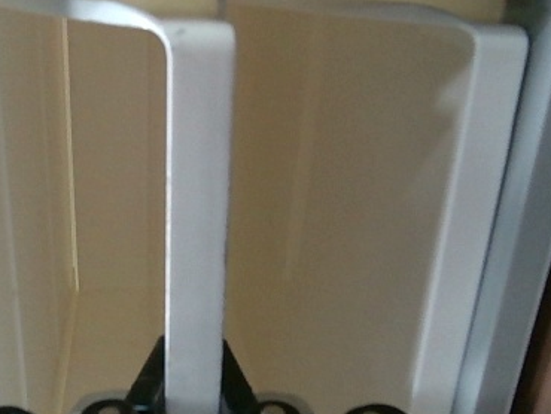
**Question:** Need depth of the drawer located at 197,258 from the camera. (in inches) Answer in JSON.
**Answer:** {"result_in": 4.6}

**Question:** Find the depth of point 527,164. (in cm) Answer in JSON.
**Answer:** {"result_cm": 13.1}

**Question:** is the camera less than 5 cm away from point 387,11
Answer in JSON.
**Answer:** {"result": false}

